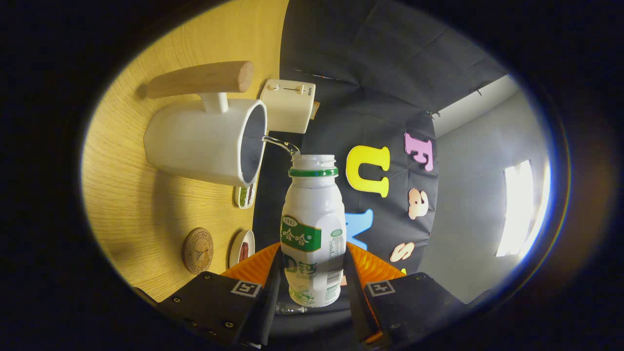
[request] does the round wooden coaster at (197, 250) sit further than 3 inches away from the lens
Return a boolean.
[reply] true
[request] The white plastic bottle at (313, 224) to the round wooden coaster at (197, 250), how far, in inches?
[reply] 8.0 inches or so.
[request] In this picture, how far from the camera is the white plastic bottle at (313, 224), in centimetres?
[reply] Roughly 10.4 centimetres.
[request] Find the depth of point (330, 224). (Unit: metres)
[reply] The camera is 0.107 metres from point (330, 224).
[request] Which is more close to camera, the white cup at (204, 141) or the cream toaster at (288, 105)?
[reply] The white cup is closer to the camera.
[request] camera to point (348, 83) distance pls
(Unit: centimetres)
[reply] 91.5 centimetres, roughly.
